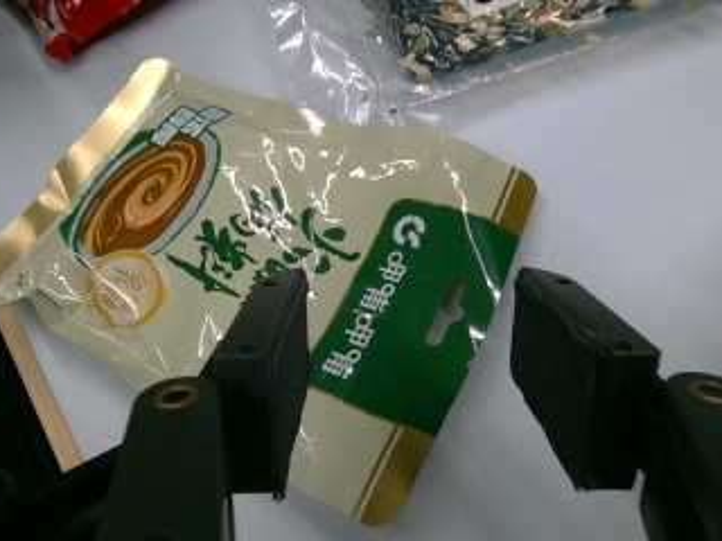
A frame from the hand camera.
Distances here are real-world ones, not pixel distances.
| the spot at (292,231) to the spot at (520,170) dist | 0.085 metres |
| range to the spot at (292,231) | 0.180 metres |
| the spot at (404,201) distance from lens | 0.175 metres |
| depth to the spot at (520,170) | 0.176 metres |
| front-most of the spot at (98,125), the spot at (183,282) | the spot at (183,282) |
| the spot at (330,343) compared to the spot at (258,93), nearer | the spot at (330,343) |
